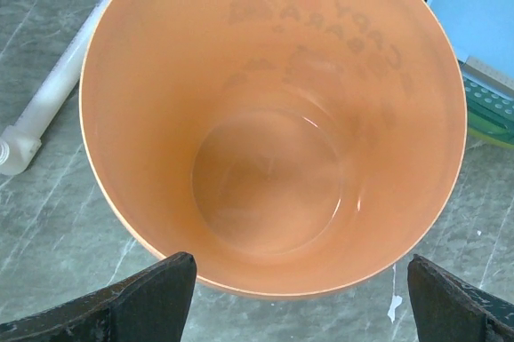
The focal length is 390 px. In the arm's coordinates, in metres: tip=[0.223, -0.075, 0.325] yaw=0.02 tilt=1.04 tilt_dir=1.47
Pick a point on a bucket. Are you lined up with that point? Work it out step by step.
Bucket: pixel (273, 108)
Spot straight below the gripper: (257, 267)
Gap right in the image ≈ 0.013 m
Gap up in the image ≈ 0.195 m
Image right, in the arm's axes = (cos(yaw), sin(yaw)) = (cos(0.02), sin(0.02)) = (1.000, 0.020)
Image up, in the arm's axes = (-sin(yaw), cos(yaw)) = (-0.020, 1.000)
Move = gap right · image right + gap up · image up = 0.013 · (1.000, 0.020) + 0.195 · (-0.020, 1.000) = (0.009, 0.195) m
New position = tip + move = (0.223, -0.075) + (0.009, 0.195) = (0.232, 0.120) m
Distance to move = √(0.009² + 0.195²) = 0.195 m
Lined up (within 0.02 m)? 0.195 ≥ 0.02, so no
